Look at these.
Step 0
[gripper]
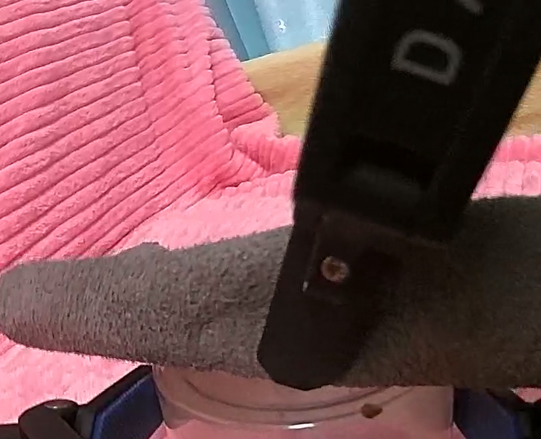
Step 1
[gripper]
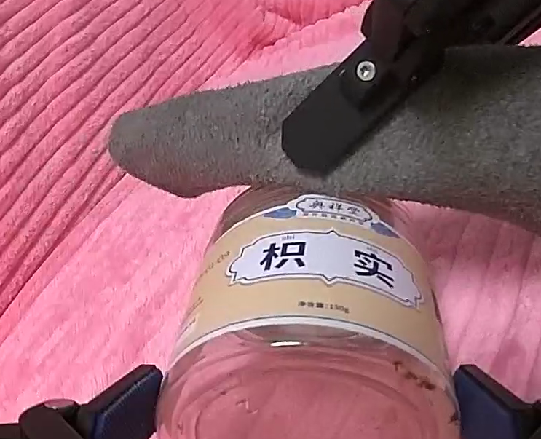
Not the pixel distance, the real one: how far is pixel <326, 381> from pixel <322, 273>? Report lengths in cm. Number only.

2.9

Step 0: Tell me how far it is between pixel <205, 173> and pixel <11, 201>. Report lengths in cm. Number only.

28.6

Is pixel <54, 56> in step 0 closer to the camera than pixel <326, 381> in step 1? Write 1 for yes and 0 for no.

0

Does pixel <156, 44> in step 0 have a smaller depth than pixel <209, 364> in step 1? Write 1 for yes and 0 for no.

0

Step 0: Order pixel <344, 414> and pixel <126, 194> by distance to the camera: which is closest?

pixel <344, 414>

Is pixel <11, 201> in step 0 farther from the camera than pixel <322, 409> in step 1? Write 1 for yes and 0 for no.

1

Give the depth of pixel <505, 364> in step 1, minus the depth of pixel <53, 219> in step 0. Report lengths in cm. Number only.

-22.6

